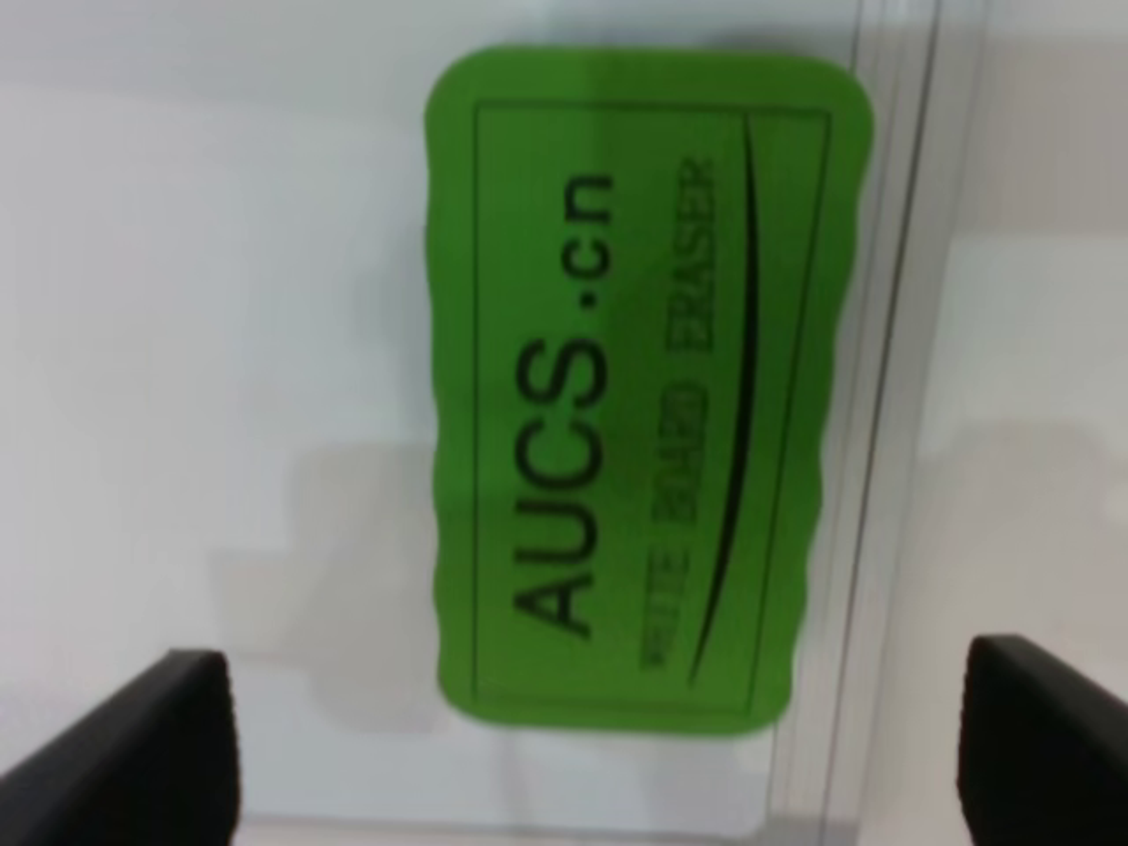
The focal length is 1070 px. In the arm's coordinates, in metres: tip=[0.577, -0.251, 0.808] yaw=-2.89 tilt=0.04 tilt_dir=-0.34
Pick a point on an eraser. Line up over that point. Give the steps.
Eraser: at (644, 390)
Where the gripper would land: (584, 476)
Gap right in the image ≈ 0.009 m
Gap up in the image ≈ 0.015 m
Image right, in the arm's axes = (cos(yaw), sin(yaw)) = (cos(-2.89), sin(-2.89)) = (-0.969, -0.249)
Image up, in the arm's axes = (-sin(yaw), cos(yaw)) = (0.249, -0.969)
Move = gap right × image right + gap up × image up = 0.009 × (-0.969, -0.249) + 0.015 × (0.249, -0.969) = (-0.005, -0.017) m
New position = tip + move = (0.577, -0.251) + (-0.005, -0.017) = (0.572, -0.268) m
Length of the move = √((-0.005)² + (-0.017)²) = 0.018 m
Lined up already (within 0.02 m)? 0.018 < 0.02, so yes
